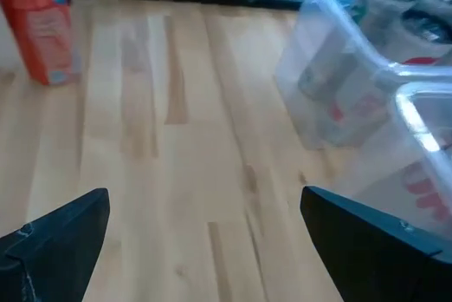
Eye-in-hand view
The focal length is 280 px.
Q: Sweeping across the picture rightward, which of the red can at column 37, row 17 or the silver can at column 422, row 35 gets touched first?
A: the red can
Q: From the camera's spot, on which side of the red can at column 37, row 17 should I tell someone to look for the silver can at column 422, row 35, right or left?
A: right
